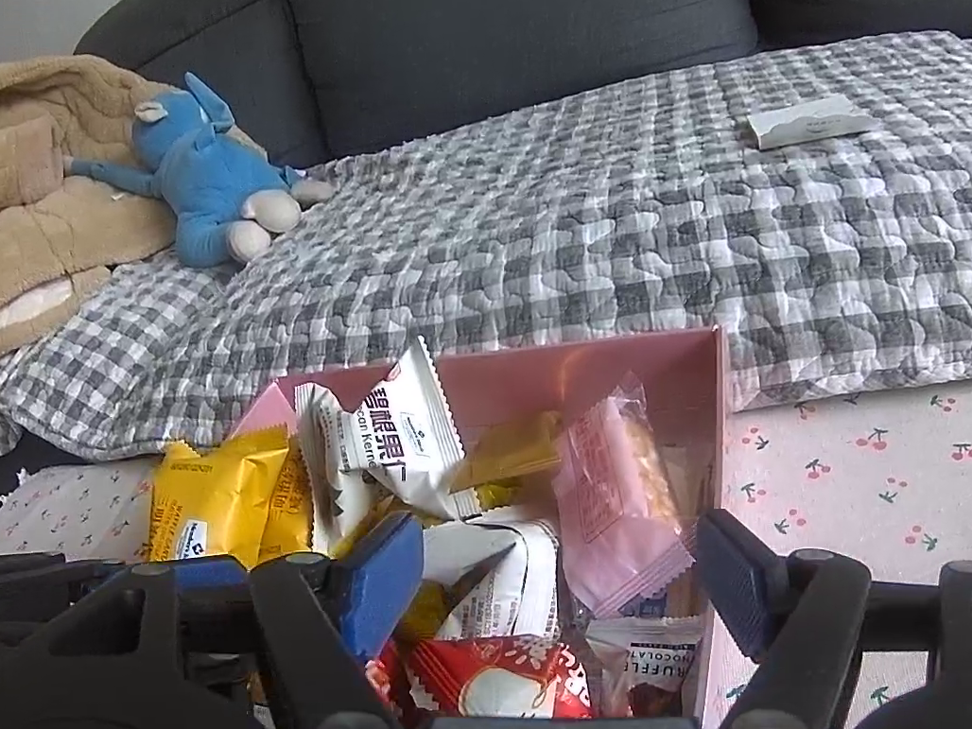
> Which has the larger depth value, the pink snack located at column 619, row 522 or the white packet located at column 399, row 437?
The white packet is further.
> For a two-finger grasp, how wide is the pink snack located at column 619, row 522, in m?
Best guess: 0.039m.
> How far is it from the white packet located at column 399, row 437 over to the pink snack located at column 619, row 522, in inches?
Straight line: 3.9in.
